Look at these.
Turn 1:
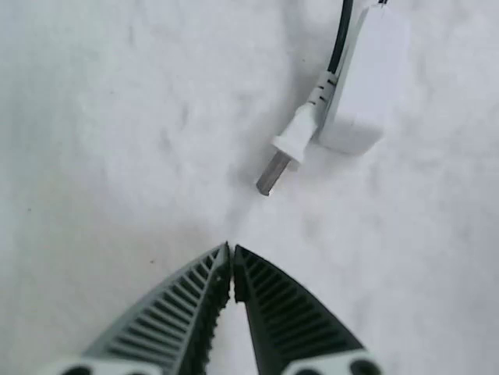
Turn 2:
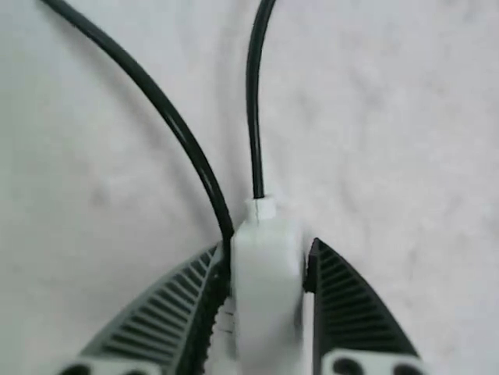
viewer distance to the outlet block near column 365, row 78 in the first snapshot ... 13.4 cm
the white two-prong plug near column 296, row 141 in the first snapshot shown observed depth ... 14.0 cm
